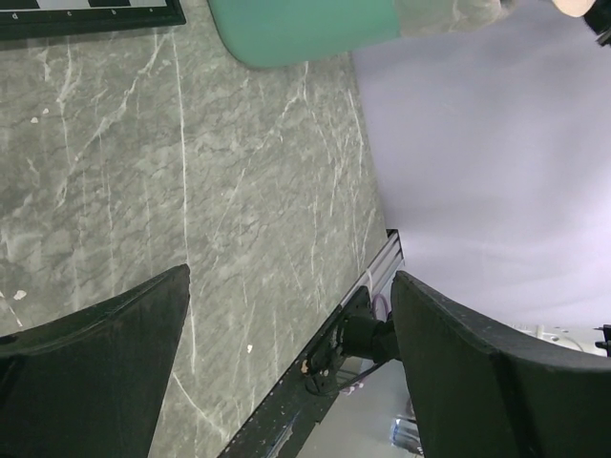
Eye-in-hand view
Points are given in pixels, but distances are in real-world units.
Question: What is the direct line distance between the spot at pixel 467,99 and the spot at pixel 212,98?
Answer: about 44.9 centimeters

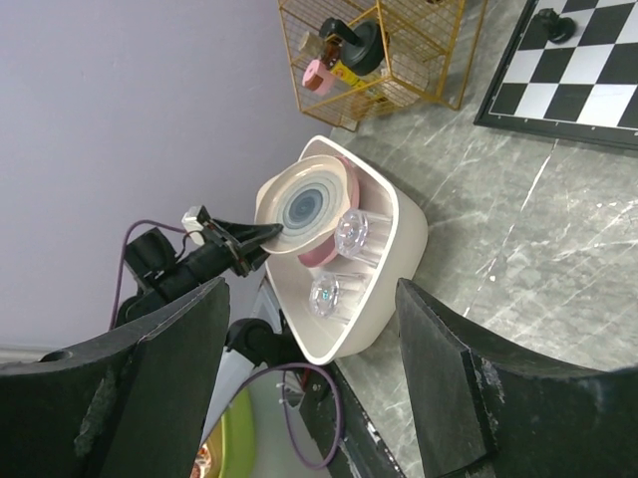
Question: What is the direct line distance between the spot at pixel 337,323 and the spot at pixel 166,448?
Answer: about 52.2 centimeters

